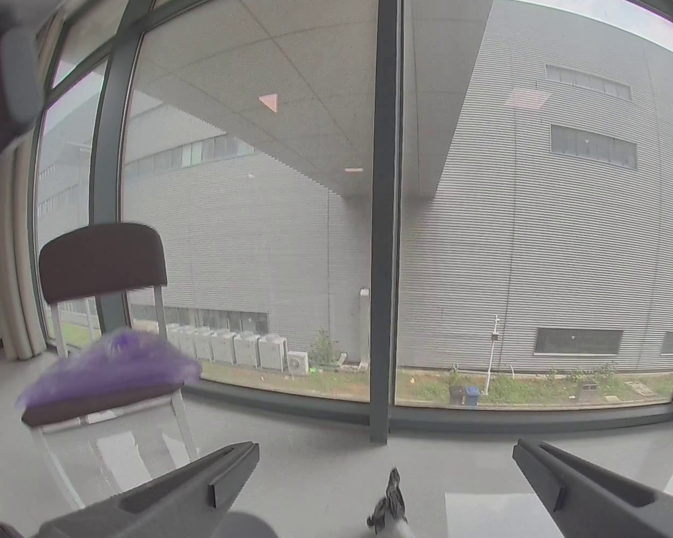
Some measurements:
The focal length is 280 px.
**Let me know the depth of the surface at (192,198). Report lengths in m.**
1.221 m.

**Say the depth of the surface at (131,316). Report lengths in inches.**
55.5 in.

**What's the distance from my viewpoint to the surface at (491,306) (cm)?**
86.3 cm.

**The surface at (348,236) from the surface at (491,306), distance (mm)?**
563 mm.

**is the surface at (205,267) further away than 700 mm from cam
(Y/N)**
Y.

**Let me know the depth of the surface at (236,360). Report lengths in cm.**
120.6 cm.

